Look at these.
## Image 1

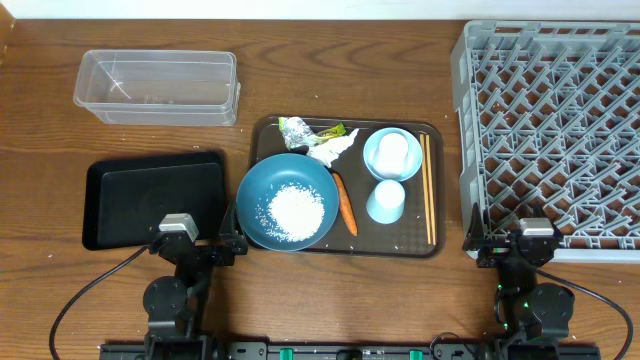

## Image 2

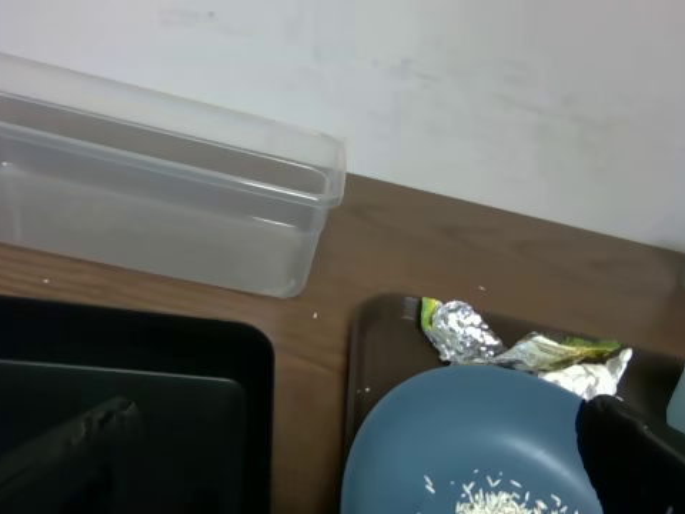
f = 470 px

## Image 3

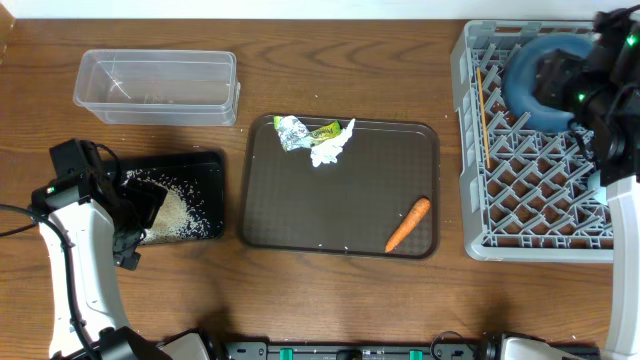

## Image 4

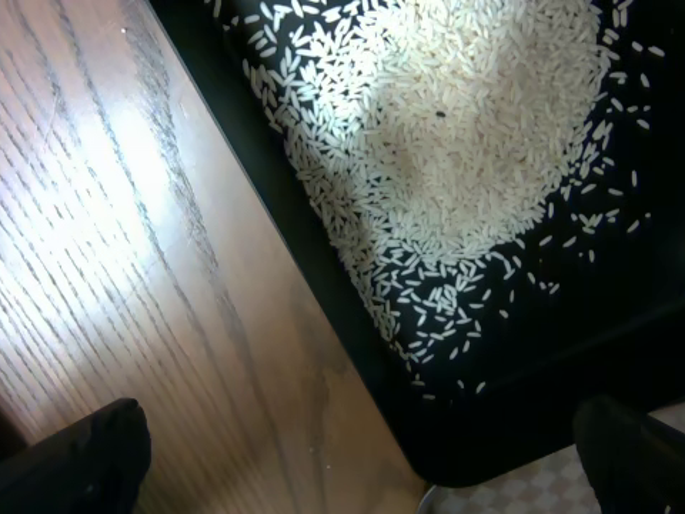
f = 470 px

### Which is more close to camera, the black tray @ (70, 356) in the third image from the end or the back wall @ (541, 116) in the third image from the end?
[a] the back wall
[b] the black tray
b

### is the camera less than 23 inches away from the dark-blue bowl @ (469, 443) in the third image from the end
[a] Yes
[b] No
a

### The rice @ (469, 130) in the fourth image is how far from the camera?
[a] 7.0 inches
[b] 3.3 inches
a

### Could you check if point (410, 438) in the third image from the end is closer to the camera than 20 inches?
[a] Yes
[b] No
a

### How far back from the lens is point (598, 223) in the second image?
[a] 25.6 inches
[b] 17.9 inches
a

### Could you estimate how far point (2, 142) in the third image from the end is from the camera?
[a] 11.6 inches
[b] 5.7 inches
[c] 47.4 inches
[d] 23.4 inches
a

